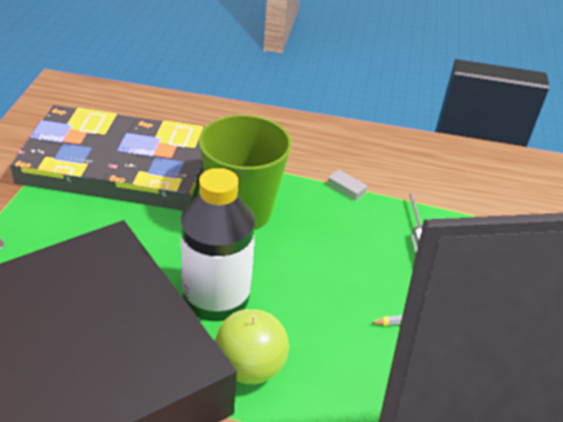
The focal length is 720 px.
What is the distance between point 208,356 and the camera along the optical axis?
533mm

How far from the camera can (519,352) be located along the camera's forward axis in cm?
50.1

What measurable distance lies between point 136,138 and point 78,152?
6.6 cm

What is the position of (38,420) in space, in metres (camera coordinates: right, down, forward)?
(-0.168, 0.144, 0.481)

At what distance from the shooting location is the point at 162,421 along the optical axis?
508 mm

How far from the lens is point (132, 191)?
73.8 cm

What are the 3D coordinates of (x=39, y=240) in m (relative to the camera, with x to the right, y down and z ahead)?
(-0.239, 0.029, 0.696)

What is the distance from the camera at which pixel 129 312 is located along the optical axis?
559 millimetres

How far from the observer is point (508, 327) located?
483 mm

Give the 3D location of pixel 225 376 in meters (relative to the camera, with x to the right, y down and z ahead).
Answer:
(-0.042, 0.122, 0.522)

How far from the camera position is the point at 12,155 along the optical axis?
2.606 ft

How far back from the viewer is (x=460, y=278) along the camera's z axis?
45.0cm

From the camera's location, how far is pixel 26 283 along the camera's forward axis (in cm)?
57.4
